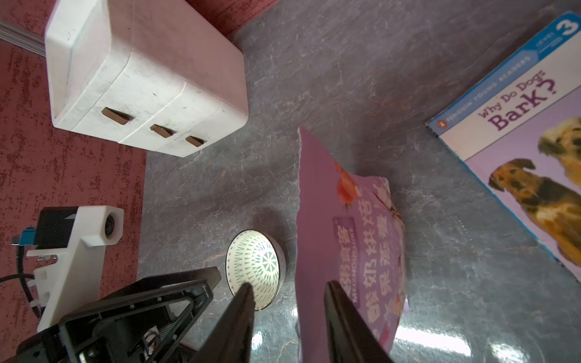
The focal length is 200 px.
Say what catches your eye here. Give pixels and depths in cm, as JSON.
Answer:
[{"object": "breakfast bowl", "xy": [254, 267], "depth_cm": 38.2}, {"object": "blue dog book", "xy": [519, 125], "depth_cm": 22.5}, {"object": "white three-drawer box", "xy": [142, 78], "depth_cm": 30.0}]

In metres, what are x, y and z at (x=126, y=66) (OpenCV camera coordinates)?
(-0.220, -0.142, 0.278)

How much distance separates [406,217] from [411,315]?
4.55 inches

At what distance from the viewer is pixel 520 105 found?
22.5 cm

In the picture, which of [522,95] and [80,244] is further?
[522,95]

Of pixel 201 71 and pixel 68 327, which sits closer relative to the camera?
pixel 68 327

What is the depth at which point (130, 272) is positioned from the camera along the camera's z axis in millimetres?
680

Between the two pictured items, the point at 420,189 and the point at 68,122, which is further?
the point at 68,122

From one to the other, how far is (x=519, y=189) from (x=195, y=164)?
601 millimetres

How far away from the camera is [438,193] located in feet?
0.86

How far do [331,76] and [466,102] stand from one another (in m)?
0.20

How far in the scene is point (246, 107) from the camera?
46.1cm

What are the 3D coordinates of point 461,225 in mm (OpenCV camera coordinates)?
(213, 54, 248)

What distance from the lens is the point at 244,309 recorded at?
7.7cm

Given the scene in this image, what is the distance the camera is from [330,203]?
13.5 cm

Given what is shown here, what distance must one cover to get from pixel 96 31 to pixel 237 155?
1.007ft

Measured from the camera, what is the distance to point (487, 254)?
23.3 cm

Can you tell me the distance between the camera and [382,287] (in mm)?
165
